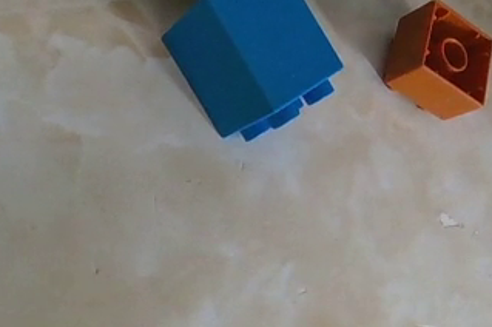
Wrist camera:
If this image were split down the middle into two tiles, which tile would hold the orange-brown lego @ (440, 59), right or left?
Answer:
right
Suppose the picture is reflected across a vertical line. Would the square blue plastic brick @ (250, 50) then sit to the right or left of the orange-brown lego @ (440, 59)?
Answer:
right
